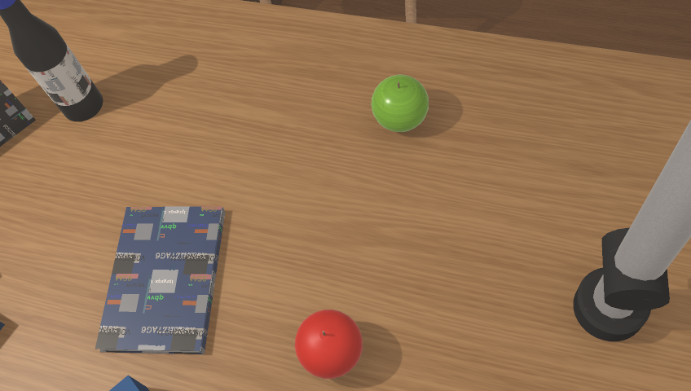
[INFO] d(the spot at pixel column 349, row 318, the book located at column 162, row 281) (mm): 246
[INFO] the spot at pixel column 356, row 20/the spot at pixel column 413, row 235 farther from lens: spot at pixel column 356, row 20
[INFO] depth to the book located at column 162, row 281 (mm): 859
[INFO] the spot at pixel column 349, row 318 depth estimate (mm): 773
[INFO] the spot at pixel column 90, row 333 camera distance (mm): 853
[INFO] the spot at pixel column 14, row 134 distance to camera (mm): 1005
[INFO] the spot at pixel column 356, row 20 to the spot at pixel column 98, row 82 straight line (mm): 392
[INFO] depth offset the spot at pixel column 98, row 82 relative to the spot at pixel column 189, row 317 (mm): 205
